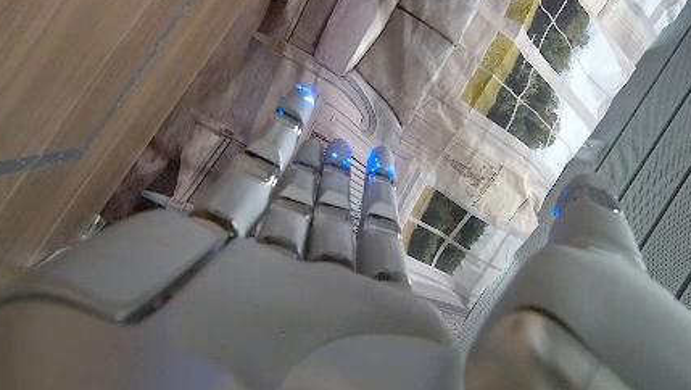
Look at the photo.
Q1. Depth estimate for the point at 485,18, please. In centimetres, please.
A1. 70.9 cm

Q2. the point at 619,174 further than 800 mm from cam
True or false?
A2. True

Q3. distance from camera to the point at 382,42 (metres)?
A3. 0.742 m

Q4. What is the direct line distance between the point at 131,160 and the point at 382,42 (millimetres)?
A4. 526 mm

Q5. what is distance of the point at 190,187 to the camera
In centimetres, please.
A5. 74.2 cm

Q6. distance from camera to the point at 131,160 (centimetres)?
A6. 67.6 cm

